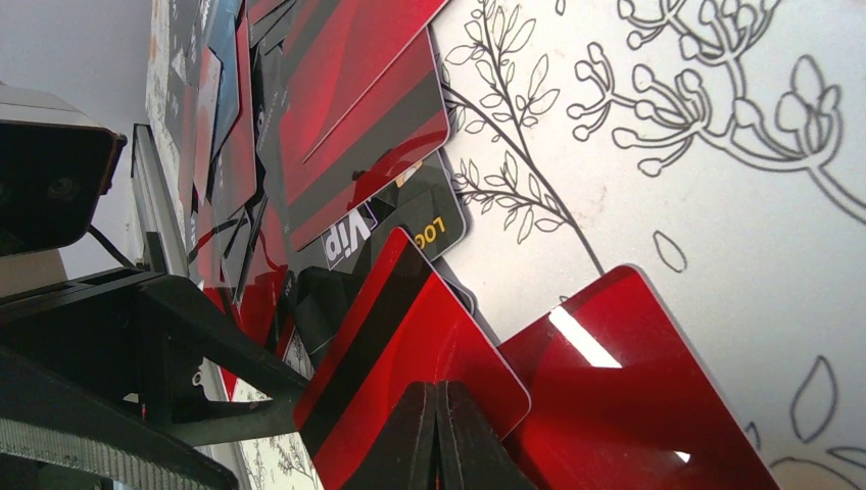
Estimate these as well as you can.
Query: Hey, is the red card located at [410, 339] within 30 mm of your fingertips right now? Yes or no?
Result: yes
